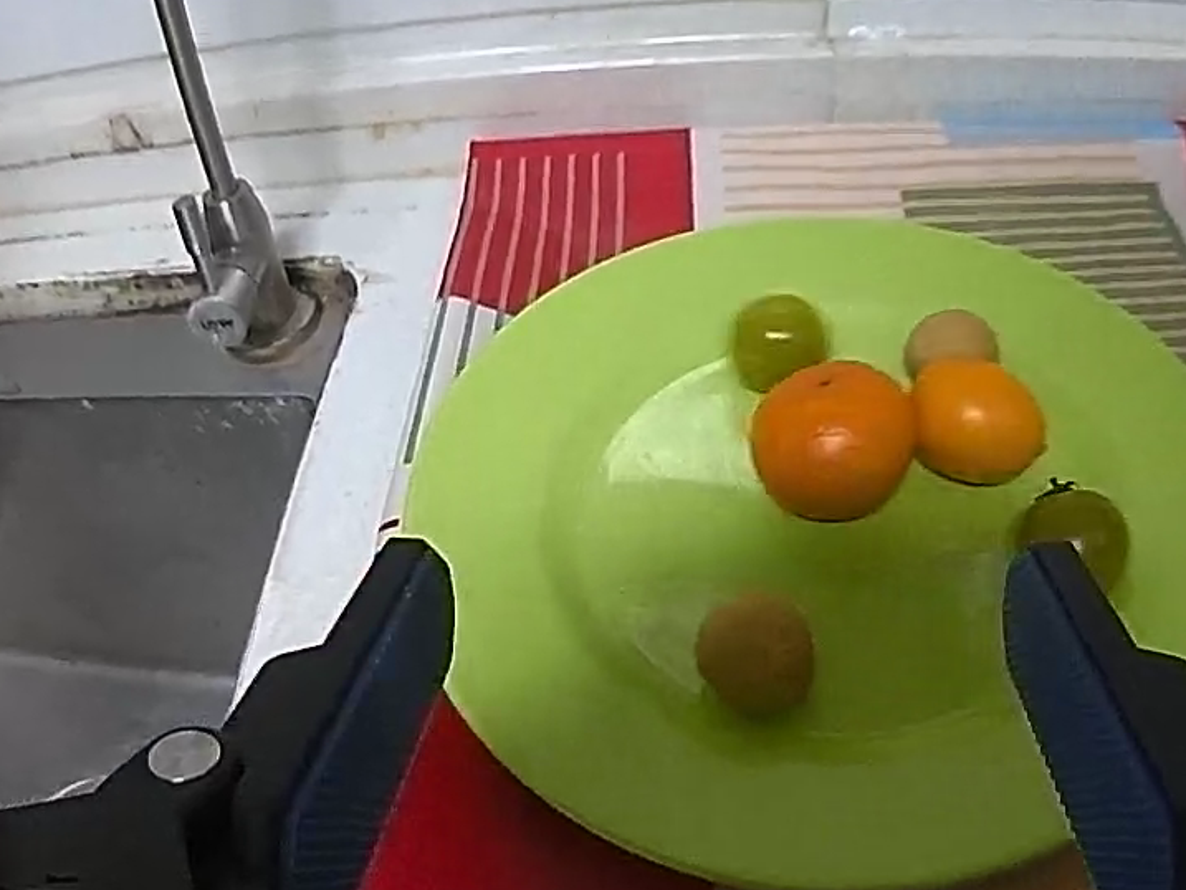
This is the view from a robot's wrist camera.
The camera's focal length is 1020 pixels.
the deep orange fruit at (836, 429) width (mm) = 42
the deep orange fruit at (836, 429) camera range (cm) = 25
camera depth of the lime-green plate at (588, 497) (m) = 0.27
